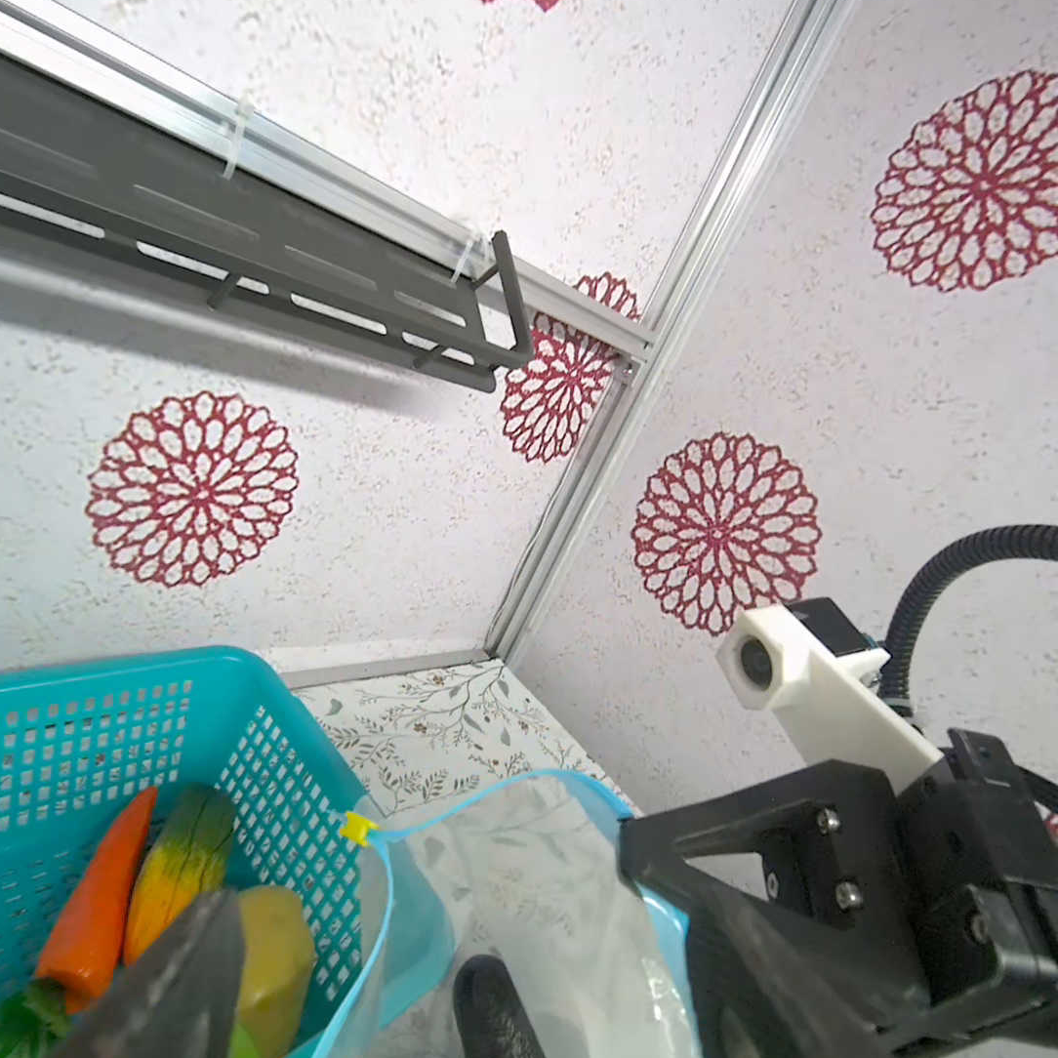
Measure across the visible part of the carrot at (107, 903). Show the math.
Actual span ~ 11.1 cm
Opposite edges: (64, 991), (152, 815)
Span in the image = sqrt((152 - 64)**2 + (991 - 815)**2) = 197 px
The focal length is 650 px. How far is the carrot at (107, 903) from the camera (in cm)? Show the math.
Distance from the camera = focal length * actual span / span in the image = 650 * 11.1 / 197 = 36.6 cm
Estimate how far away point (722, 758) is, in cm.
71.9
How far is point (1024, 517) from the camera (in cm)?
54.6
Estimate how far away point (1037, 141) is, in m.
0.546
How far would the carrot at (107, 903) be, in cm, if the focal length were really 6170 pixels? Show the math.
Distance from the camera = focal length * actual span / span in the image = 6170 * 11.1 / 197 = 347.6 cm
